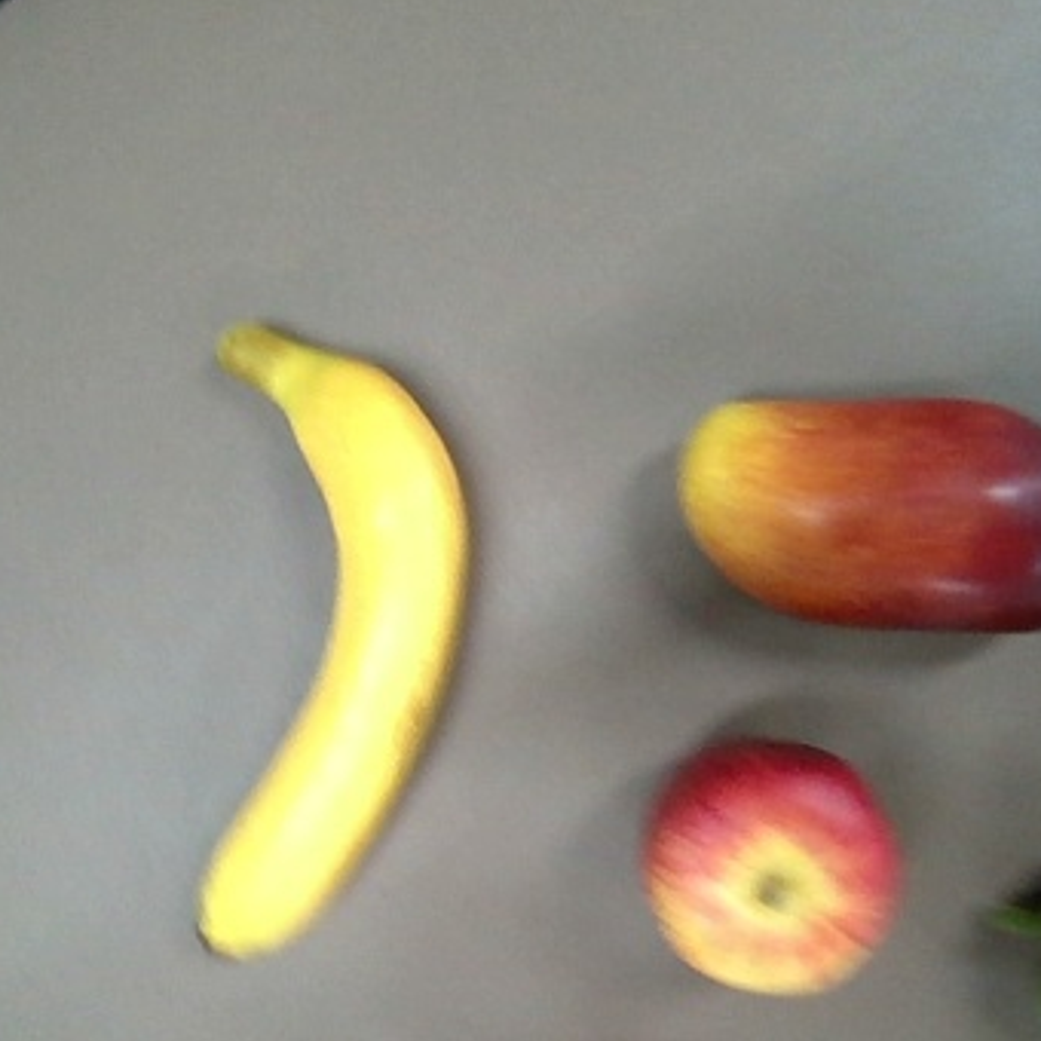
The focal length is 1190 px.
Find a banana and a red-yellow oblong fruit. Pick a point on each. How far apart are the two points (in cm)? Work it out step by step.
Banana: at (323, 797), depth ≈ 34.6 cm
Red-yellow oblong fruit: at (868, 512), depth ≈ 30.8 cm
Gap in the image plane ≈ 16.7 cm
Depth gap = 34.6 - 30.8 = 3.8 cm
Distance = sqrt(gap in the image plane^2 + depth gap^2) = sqrt(16.7^2 + 3.8^2) = 17.1 cm
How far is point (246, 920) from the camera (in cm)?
35.5
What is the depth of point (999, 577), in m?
0.31
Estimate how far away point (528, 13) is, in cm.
34.6
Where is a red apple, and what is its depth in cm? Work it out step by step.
Location: (770, 843)
Opposite edges: (644, 866), (898, 866)
Span in the image = 898 - 644 = 254 px
Actual span ≈ 6.9 cm
Distance = focal length * actual span / span in the image = 1190 * 6.9 / 254 = 32.3 cm
